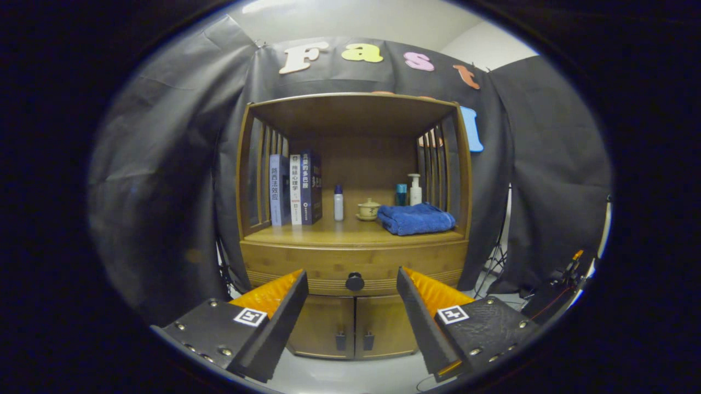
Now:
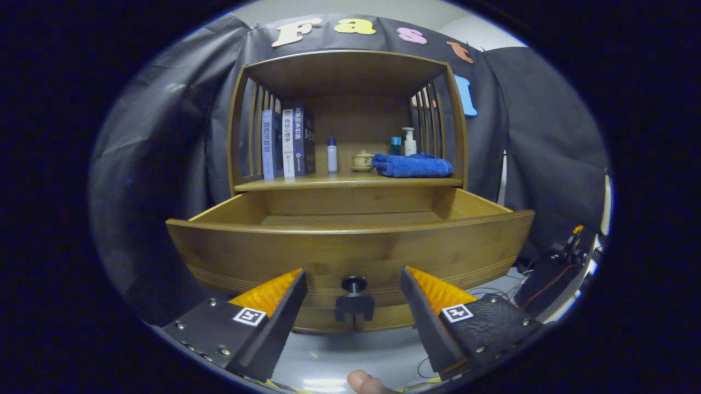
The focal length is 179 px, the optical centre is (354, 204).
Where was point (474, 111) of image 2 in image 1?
[480, 146]
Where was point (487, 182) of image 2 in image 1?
[491, 220]
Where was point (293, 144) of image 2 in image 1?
[301, 193]
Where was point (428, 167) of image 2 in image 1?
[431, 224]
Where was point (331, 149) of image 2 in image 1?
[337, 197]
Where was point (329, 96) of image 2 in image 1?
[337, 137]
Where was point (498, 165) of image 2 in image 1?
[503, 200]
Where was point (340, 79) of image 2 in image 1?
[347, 122]
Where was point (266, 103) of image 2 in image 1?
[274, 143]
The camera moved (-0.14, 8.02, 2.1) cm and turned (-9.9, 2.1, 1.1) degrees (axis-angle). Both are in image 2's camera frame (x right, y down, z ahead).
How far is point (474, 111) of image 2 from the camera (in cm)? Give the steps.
Same point in image 1: (480, 146)
Lens distortion: too large to triangulate
Estimated depth: about 67.2 cm
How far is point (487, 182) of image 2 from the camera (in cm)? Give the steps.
Same point in image 1: (491, 220)
Lens distortion: too large to triangulate
Estimated depth: about 82.0 cm
